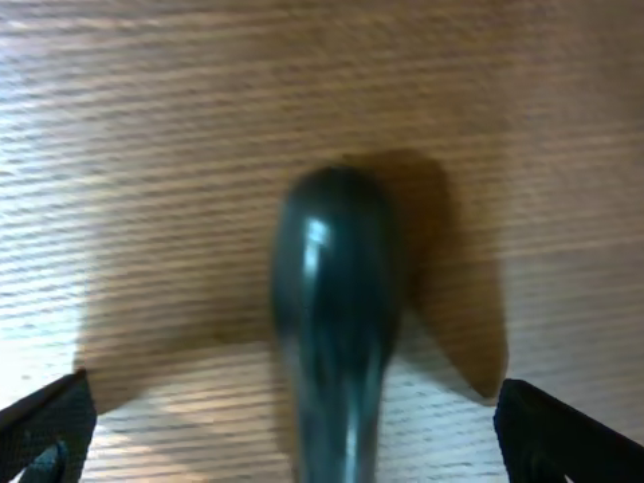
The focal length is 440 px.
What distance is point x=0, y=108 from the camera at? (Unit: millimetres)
72 millimetres
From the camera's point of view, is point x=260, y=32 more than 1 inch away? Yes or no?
yes
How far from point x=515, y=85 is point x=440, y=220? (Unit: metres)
0.027 metres
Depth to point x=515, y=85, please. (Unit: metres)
0.079 metres
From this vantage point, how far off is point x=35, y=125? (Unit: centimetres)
7.4 centimetres
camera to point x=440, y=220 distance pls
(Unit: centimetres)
8.7 centimetres
